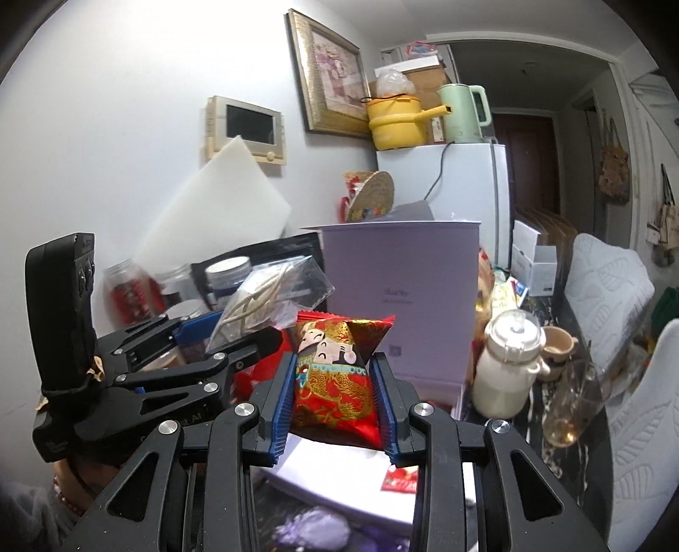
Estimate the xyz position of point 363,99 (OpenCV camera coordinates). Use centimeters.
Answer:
(12.0, -78.1, 86.5)

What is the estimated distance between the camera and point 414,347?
35.3 cm

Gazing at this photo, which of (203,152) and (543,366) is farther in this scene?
(203,152)

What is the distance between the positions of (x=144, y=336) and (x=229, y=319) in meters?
0.072

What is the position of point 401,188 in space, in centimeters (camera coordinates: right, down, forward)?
(26.1, -39.0, 93.2)

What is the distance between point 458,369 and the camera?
330 millimetres

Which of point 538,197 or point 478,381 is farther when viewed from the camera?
point 538,197

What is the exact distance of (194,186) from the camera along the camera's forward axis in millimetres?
419

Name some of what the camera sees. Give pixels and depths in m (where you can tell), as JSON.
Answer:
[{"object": "small mug", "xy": [556, 344]}, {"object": "white lidded cup", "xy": [509, 370], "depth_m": 0.268}, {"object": "glass", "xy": [569, 404]}, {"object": "white fridge", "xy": [458, 191], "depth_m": 0.823}]

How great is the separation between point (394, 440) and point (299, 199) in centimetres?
71.6

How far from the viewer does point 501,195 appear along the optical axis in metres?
0.744

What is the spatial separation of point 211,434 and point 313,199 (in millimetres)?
768

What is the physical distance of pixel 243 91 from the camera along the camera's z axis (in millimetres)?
477

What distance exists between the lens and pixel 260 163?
55.2 cm

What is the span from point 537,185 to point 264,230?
12.110ft

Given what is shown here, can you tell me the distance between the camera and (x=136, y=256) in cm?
34.2

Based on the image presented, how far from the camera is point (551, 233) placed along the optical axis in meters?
0.715

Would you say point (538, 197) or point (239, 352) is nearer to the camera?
point (239, 352)
